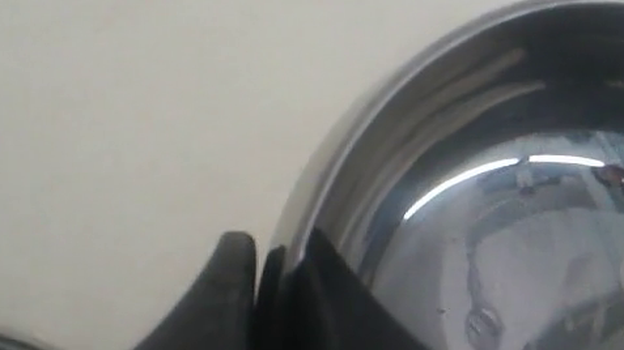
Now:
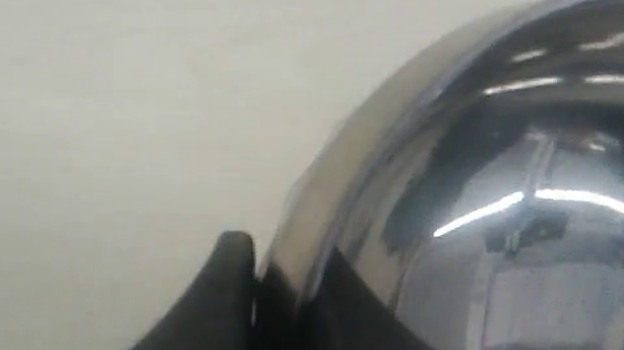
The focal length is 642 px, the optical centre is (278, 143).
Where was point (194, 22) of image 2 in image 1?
out of view
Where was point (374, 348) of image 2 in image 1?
on the gripper
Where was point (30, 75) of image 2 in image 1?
out of view
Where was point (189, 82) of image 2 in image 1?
out of view
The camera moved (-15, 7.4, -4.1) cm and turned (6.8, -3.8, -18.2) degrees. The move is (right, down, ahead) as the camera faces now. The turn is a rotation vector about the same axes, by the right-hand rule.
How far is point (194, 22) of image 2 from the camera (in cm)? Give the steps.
Same point in image 1: out of view, so can't triangulate
Depth by eye ≈ 20.8 cm
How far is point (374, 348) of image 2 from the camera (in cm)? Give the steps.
Same point in image 1: it moves with the camera, so can't triangulate
Depth by eye ≈ 8.2 cm
